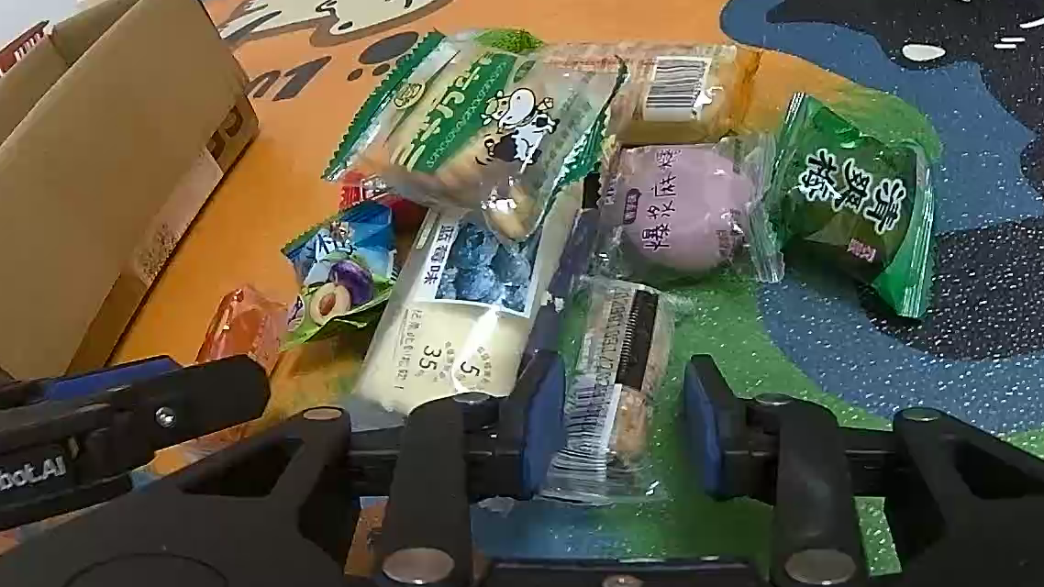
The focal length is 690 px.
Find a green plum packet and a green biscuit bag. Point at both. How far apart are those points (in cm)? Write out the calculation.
Green plum packet: at (860, 196), depth ≈ 16.7 cm
Green biscuit bag: at (474, 132), depth ≈ 18.0 cm
Difference across the image ≈ 10.1 cm
Depth difference = 18.0 − 16.7 = 1.3 cm
Straight-line distance = √(difference across the image² + depth difference²) = √(10.1² + 1.3²) = 10.2 cm
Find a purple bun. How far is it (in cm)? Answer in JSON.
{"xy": [681, 210], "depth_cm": 18.6}
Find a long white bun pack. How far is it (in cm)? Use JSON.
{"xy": [456, 306], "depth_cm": 17.2}
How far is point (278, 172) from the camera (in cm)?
29.7
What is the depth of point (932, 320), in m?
0.167
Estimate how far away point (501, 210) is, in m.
0.173
